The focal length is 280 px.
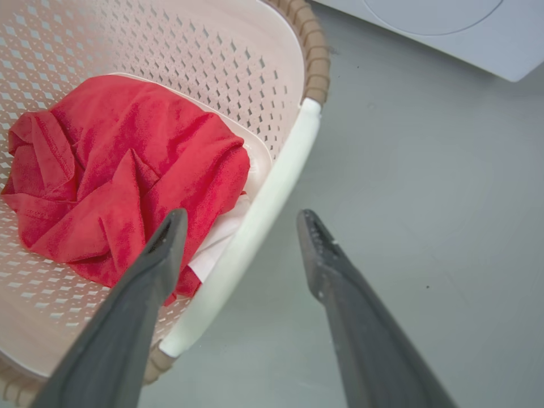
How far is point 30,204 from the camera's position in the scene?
229mm

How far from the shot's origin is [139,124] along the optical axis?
263mm

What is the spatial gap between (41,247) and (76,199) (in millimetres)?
52

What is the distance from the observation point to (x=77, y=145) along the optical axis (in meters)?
0.253

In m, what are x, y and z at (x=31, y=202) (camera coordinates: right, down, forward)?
(-0.221, -0.001, 0.229)

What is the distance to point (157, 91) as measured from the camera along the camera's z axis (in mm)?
265

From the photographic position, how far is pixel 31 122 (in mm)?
243

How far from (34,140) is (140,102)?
0.358 feet

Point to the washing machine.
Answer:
(442, 29)

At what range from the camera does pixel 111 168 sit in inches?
10.15

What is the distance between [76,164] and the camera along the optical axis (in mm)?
252

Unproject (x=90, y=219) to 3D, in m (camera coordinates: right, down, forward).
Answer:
(-0.162, 0.014, 0.232)

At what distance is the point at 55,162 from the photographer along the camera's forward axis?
9.54 inches

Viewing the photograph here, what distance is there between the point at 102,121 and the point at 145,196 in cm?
8.9
